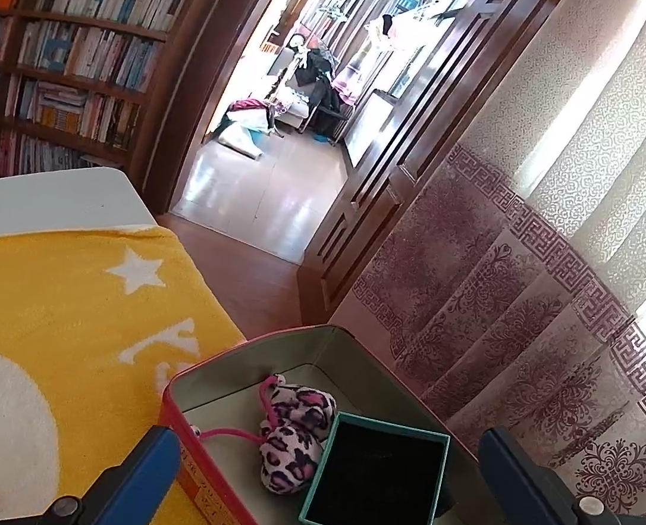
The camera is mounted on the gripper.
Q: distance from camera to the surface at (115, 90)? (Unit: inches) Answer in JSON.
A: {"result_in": 44.7}
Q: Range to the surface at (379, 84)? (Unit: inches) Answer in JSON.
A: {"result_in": 161.7}
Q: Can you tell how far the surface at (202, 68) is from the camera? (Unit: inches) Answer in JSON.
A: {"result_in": 50.6}
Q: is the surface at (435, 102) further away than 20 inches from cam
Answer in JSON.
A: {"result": true}
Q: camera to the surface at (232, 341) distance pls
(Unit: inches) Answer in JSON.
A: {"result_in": 12.7}
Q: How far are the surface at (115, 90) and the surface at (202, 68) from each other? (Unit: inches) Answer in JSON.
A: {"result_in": 13.9}
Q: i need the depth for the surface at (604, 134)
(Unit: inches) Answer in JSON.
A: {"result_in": 15.1}
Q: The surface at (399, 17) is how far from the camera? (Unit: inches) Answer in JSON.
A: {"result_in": 98.4}
